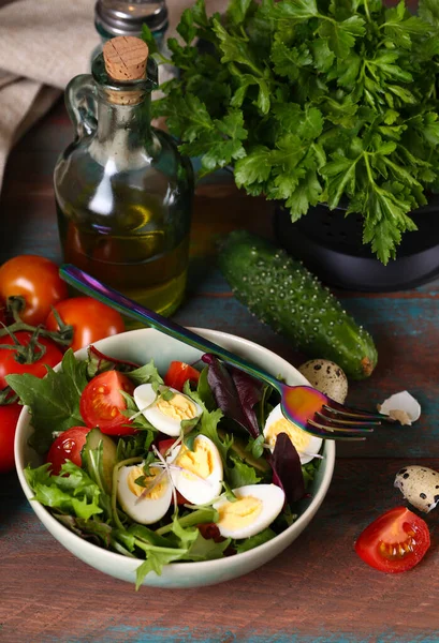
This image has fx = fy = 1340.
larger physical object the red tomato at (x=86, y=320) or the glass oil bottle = The glass oil bottle
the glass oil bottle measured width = 7.2 cm
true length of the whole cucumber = 10.7 cm
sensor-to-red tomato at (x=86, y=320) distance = 70.3 cm
